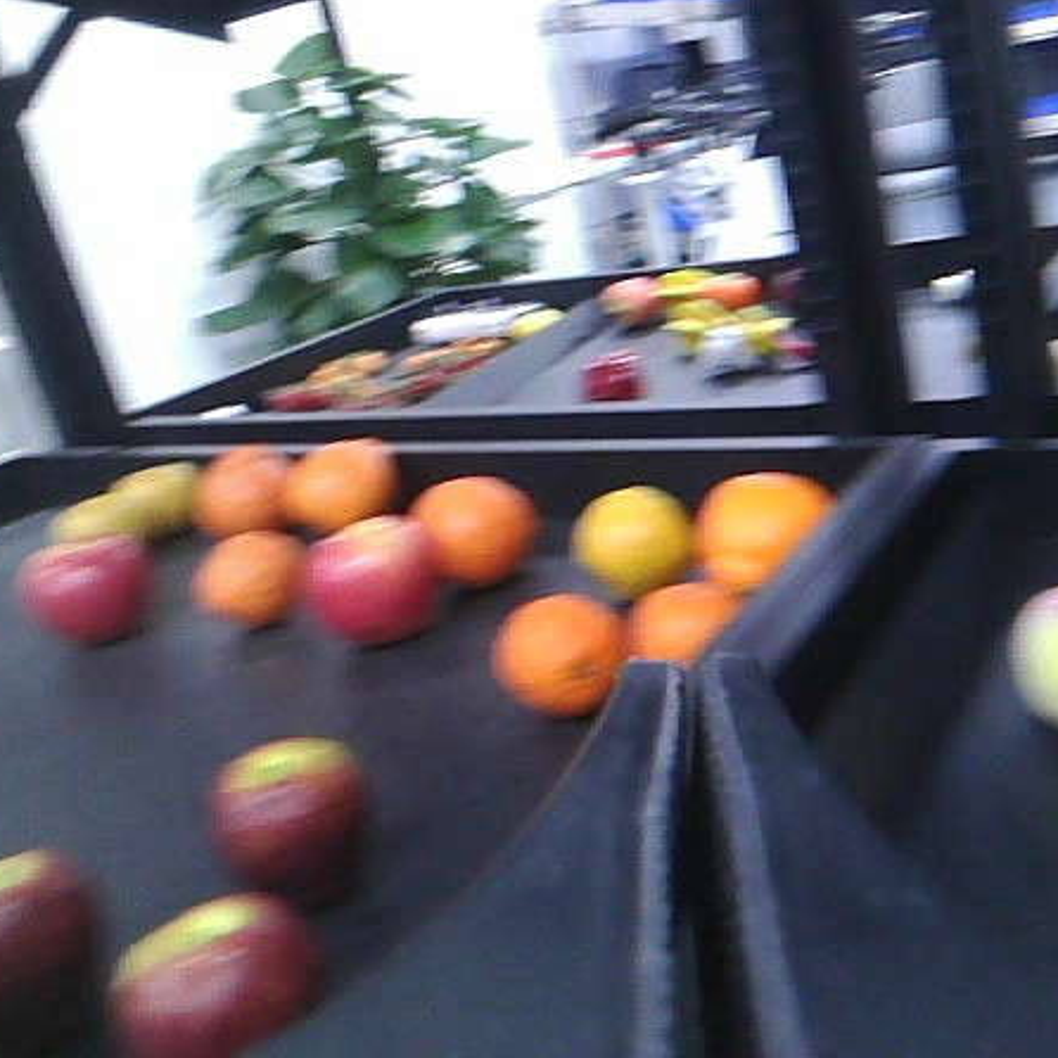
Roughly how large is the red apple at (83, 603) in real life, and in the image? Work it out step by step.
True size: about 8.2 cm
Edges: (83, 542), (83, 641)
Apparent size = 641 - 542 = 99 px
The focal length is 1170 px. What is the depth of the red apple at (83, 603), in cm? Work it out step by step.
Depth = focal length * true size / apparent size = 1170 * 8.2 / 99 = 96.9 cm
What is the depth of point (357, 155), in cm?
297.7
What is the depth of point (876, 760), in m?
0.607
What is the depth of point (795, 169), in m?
0.878
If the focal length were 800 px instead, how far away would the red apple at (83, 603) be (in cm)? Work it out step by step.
Depth = focal length * true size / apparent size = 800 * 8.2 / 99 = 66.3 cm
